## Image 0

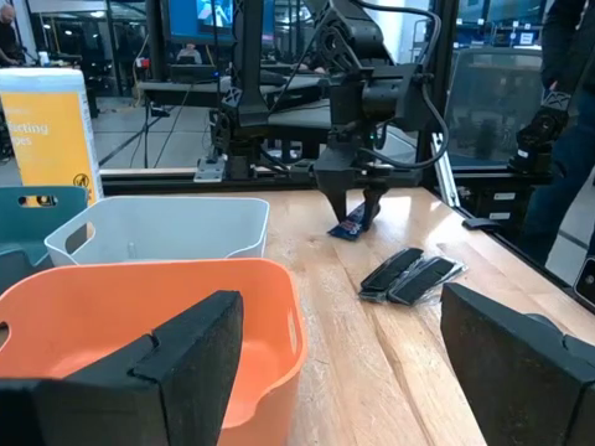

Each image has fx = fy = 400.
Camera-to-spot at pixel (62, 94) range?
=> 21.7 inches
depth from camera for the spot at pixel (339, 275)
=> 18.5 inches
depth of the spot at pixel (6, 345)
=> 10.8 inches
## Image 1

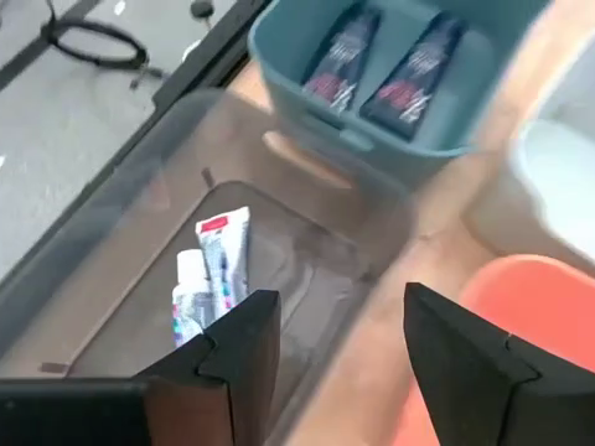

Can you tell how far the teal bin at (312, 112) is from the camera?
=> 8.7 inches
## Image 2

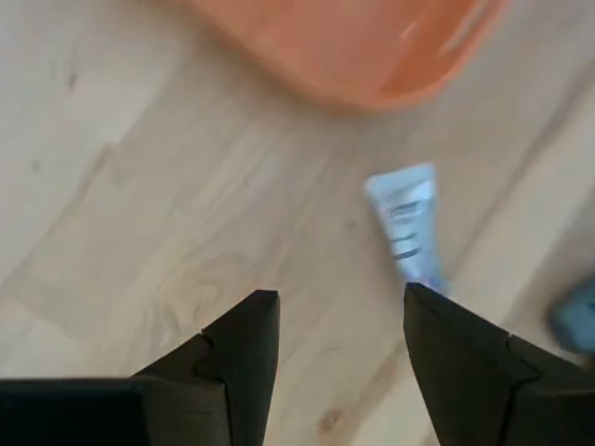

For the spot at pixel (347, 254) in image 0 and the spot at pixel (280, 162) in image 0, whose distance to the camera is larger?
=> The spot at pixel (280, 162) in image 0
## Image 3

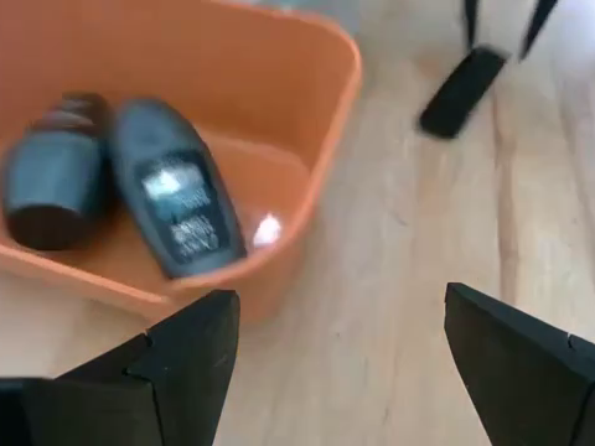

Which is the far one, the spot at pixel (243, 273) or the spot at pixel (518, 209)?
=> The spot at pixel (518, 209)
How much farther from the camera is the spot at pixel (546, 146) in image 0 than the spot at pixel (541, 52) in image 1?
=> 17.7 inches
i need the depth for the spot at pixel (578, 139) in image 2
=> 9.3 inches
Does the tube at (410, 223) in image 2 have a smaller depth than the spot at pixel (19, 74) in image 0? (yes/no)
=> Yes
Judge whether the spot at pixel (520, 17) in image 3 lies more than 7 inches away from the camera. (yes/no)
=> Yes
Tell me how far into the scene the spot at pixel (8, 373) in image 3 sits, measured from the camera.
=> 6.5 inches
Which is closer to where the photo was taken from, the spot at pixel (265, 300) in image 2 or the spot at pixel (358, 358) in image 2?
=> The spot at pixel (265, 300) in image 2
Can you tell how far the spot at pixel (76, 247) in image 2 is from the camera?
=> 8.2 inches
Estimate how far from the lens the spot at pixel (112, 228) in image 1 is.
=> 10.6 inches
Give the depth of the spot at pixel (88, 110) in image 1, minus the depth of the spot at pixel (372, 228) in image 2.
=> 43.4 inches
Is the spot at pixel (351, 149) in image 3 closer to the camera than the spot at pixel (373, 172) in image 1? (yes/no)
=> No
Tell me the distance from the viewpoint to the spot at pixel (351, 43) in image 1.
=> 12.0 inches
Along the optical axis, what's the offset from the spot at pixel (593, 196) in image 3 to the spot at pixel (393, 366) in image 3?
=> -2.6 inches
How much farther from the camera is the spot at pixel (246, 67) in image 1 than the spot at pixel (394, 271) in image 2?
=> 3.6 inches
